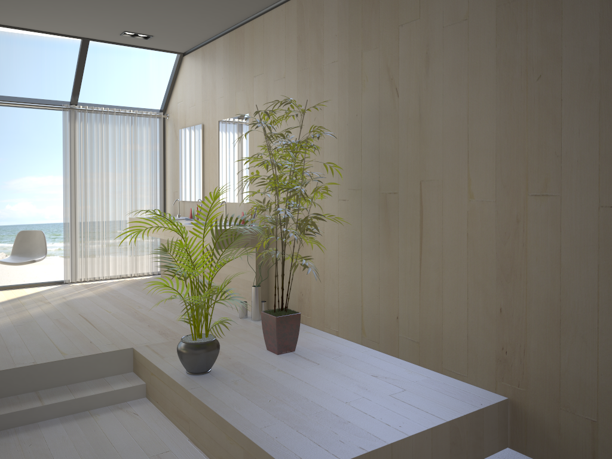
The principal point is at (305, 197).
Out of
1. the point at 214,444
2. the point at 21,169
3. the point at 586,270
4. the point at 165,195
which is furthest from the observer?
the point at 21,169

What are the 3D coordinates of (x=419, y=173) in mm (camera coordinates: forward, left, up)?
(3320, -715, 155)

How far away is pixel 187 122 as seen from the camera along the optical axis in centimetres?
632

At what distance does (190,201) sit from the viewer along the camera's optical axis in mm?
6266

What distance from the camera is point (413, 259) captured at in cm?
337

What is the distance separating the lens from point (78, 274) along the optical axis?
6.25 meters

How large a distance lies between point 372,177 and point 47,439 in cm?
251

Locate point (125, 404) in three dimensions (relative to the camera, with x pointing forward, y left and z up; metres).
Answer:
(3.40, 1.16, -1.33)

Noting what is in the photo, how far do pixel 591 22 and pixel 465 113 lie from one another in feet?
2.57

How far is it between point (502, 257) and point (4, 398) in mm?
3078

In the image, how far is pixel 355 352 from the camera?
3616 millimetres

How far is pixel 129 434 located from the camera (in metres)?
2.97

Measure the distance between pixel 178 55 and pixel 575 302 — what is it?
5266mm

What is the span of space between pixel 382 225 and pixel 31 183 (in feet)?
46.7

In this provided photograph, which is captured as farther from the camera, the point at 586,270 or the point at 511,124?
the point at 511,124

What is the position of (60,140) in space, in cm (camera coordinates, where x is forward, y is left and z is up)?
(1543, 717, 166)

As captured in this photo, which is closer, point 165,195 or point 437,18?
point 437,18

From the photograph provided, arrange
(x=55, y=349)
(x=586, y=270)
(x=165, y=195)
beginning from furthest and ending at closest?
(x=165, y=195)
(x=55, y=349)
(x=586, y=270)

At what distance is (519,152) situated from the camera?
276 centimetres

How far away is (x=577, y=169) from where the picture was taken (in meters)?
2.51

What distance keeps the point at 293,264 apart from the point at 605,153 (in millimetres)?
1938

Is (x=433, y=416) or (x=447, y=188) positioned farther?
(x=447, y=188)

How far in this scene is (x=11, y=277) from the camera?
14.9 meters
